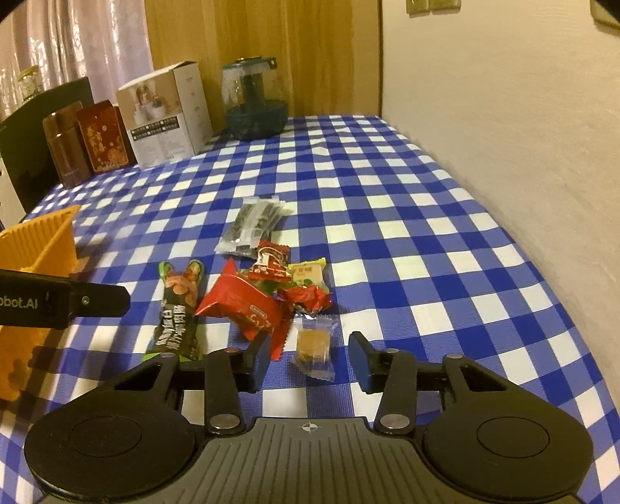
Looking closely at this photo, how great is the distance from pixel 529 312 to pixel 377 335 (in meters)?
0.138

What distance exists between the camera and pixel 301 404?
0.163 metres

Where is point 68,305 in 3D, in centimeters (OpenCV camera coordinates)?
(-11.4, 1.8, 10.1)

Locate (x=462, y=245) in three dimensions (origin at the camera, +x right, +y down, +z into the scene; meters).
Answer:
(0.151, -0.022, 0.257)

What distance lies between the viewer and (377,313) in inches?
8.22

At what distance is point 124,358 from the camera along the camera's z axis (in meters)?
0.189

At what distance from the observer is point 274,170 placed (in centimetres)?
40.3

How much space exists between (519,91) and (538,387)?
0.271 meters

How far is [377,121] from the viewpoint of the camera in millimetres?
570

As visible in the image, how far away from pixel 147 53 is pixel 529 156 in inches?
64.24

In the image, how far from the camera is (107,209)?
1.264ft

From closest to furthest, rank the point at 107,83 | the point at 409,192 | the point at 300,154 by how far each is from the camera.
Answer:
1. the point at 409,192
2. the point at 300,154
3. the point at 107,83

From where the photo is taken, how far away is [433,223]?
11.26 inches

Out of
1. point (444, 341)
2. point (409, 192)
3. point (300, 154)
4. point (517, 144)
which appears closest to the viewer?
point (444, 341)

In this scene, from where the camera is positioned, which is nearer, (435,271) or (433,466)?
(433,466)

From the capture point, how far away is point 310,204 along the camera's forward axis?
32.7cm

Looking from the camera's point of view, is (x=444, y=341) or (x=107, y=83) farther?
(x=107, y=83)

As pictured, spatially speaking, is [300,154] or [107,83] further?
[107,83]

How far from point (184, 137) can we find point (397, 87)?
1.423ft

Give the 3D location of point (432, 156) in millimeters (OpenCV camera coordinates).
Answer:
(203, -184, 420)

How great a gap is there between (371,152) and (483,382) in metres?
0.431

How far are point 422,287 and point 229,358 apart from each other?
0.592ft

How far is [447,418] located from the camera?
5.4cm
